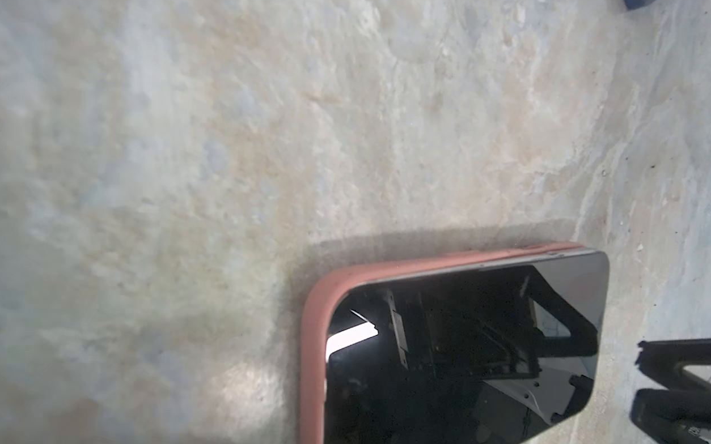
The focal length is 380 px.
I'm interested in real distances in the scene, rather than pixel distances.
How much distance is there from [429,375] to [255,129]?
80 mm

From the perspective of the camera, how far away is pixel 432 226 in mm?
128

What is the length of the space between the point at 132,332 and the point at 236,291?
0.89 inches

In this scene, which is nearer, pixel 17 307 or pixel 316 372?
pixel 17 307

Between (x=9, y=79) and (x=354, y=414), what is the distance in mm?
96

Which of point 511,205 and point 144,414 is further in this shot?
point 511,205

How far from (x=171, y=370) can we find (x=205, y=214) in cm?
3.3

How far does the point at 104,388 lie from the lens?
72mm

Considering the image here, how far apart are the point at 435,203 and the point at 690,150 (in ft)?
0.87

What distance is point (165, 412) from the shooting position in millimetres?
80

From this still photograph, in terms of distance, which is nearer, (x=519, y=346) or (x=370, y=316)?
(x=370, y=316)

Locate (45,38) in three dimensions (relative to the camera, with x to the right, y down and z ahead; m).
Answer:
(-0.053, -0.029, 0.066)

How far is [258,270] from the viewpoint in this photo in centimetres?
9.1

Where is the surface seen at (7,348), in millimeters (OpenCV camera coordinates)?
(-62, 21, 63)

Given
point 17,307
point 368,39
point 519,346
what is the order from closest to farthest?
point 17,307
point 368,39
point 519,346

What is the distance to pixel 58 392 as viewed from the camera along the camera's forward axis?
68 millimetres

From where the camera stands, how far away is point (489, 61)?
140 millimetres

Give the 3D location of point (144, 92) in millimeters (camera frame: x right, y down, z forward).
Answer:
(-42, -24, 76)

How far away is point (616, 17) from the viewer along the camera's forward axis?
0.641 ft

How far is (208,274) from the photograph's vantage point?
0.08m

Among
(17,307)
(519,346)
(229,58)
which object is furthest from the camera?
(519,346)

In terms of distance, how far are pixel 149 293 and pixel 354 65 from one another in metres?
0.07

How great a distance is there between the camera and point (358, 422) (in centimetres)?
9.7
